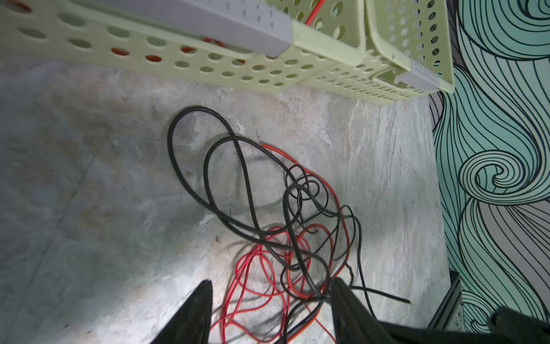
Roughly how far is point (437, 181) from point (80, 47) in the actual scene?
Around 591 mm, point to point.

How far is point (332, 83) from where the picture was taken?
That's 200 mm.

What's the camera depth reading for point (193, 177)?
Estimated at 137 mm.

Point (437, 181) or point (128, 242): which one is farther away from the camera?
Point (437, 181), it's more distant.

